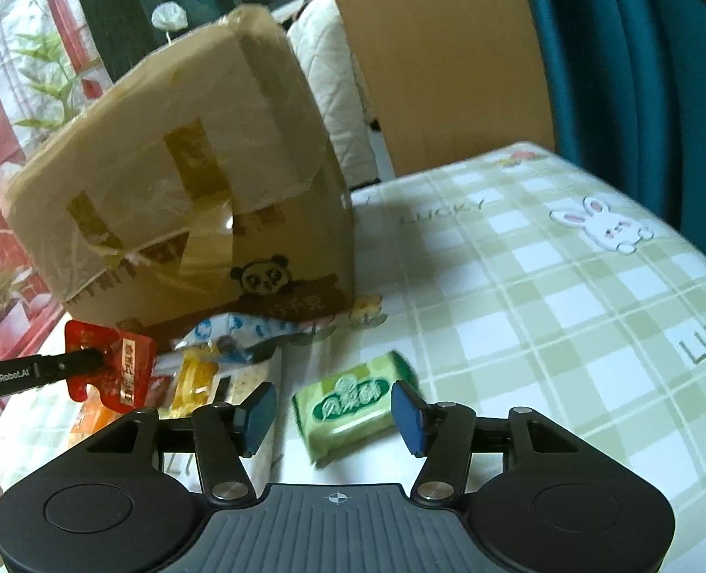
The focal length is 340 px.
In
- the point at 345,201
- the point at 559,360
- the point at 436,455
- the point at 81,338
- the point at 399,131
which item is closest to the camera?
the point at 436,455

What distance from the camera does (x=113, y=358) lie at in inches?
8.71

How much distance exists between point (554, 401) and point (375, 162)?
80.5 cm

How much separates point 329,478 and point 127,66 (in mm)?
1913

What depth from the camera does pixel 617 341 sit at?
167 millimetres

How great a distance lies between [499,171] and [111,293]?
458mm

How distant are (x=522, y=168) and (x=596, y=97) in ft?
0.624

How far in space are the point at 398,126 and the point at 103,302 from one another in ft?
1.789

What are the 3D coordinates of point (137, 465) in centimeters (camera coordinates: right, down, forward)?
(-4.4, 3.6, 5.5)

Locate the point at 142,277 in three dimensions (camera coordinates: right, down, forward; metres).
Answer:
(-0.175, -0.009, 0.254)

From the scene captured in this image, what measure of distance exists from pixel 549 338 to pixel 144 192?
0.934 ft

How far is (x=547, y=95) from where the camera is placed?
43.3 cm

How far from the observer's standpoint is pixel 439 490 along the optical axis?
0.184ft

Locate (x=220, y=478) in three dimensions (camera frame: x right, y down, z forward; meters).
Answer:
(-0.026, 0.038, 0.058)

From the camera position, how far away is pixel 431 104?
1.749ft

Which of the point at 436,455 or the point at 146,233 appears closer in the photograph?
the point at 436,455

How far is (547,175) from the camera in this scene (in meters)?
0.359

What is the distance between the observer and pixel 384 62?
51.1 cm

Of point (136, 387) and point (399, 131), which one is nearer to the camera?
point (136, 387)

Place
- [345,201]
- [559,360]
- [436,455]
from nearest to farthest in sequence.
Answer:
[436,455]
[559,360]
[345,201]

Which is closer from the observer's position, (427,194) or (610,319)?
(610,319)

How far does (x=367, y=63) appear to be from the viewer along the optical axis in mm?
524

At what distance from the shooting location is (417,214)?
37.2cm
